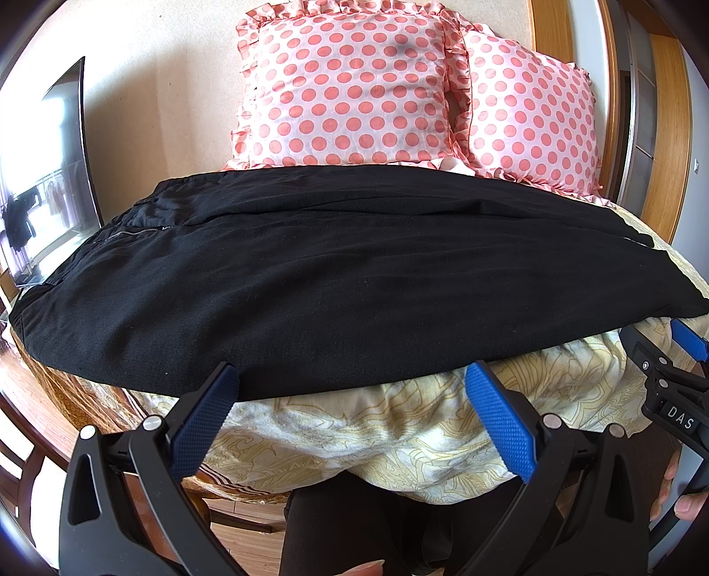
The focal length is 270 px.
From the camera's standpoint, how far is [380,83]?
42.3 cm

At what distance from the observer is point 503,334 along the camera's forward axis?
128 millimetres

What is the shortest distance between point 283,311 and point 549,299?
0.571 feet

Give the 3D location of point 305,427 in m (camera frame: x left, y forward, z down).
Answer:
(0.024, 0.120, 0.068)

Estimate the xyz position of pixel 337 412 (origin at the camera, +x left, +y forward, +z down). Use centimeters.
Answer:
(0.7, 11.1, 5.4)

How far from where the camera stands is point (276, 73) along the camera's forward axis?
0.420m

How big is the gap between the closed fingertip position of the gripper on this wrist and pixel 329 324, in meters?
0.023

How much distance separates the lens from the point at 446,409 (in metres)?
0.113

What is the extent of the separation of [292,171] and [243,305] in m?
0.349

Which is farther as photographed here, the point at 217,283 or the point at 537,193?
the point at 537,193

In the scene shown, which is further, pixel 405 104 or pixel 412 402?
pixel 405 104

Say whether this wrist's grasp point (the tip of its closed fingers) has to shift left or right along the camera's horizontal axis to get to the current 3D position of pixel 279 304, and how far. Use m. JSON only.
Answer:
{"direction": "left", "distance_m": 0.043}

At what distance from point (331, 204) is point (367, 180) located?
3.26 inches

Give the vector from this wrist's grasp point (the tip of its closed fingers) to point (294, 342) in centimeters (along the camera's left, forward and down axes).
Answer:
(2.9, -0.1, -0.8)

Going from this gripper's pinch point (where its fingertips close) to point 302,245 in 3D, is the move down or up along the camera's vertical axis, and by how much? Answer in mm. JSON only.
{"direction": "up", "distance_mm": 69}

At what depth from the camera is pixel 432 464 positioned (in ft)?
0.510

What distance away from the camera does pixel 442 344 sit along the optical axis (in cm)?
12.6

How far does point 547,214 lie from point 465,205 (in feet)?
0.428

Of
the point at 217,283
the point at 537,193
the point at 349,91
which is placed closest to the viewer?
the point at 217,283

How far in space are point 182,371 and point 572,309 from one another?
0.769ft

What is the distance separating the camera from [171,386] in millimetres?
102

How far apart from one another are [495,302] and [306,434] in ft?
0.441

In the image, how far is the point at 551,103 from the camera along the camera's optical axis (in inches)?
15.03

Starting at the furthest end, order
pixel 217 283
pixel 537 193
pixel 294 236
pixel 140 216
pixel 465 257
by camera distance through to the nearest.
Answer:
pixel 537 193, pixel 140 216, pixel 294 236, pixel 465 257, pixel 217 283

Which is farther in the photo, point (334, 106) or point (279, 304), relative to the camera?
point (334, 106)

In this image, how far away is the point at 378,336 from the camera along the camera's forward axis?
13.3cm

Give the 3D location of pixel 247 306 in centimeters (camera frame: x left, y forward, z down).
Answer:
(6.1, 14.9, 1.1)
